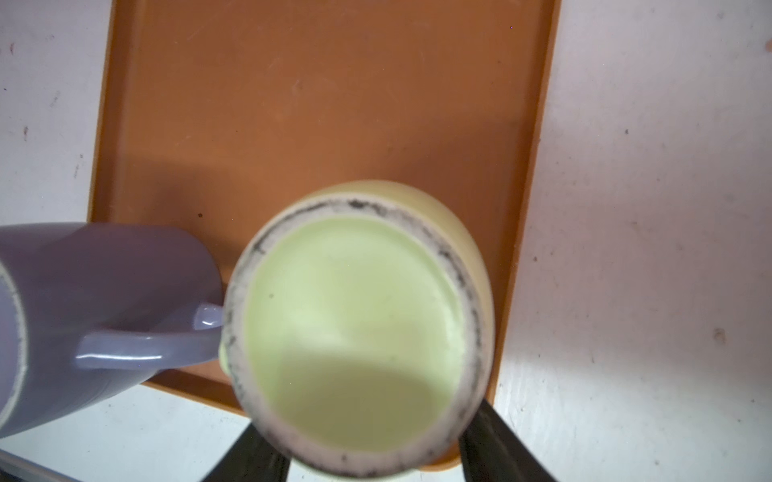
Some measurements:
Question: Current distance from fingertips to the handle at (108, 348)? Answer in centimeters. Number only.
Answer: 10.4

